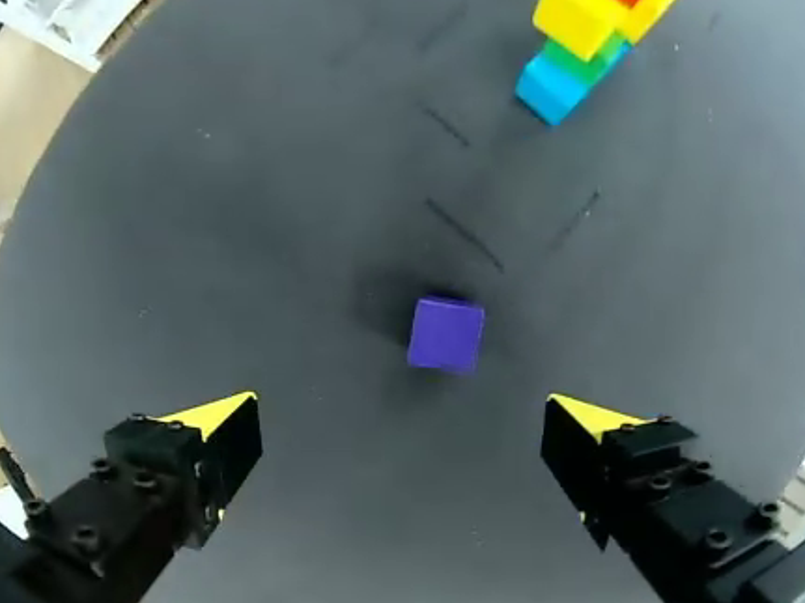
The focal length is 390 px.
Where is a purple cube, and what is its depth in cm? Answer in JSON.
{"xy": [445, 333], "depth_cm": 17.1}
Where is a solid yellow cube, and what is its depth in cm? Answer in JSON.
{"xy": [578, 14], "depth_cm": 11.9}
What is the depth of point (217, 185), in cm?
21.5
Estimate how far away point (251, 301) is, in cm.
21.0
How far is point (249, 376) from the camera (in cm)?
20.9
